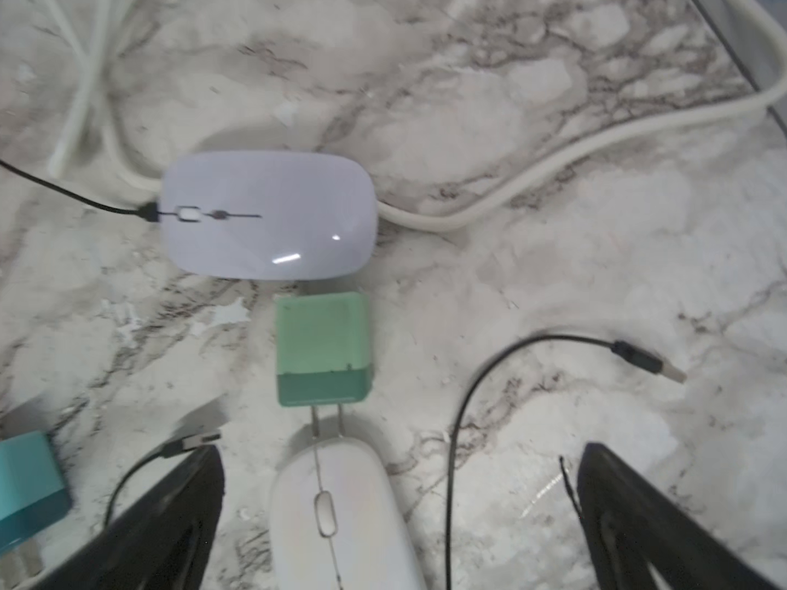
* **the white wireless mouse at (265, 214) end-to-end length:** 10.8 centimetres.
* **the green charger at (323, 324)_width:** 4.2 centimetres.
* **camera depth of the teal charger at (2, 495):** 16.7 centimetres.
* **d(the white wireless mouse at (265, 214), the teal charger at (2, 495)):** 16.8 centimetres.
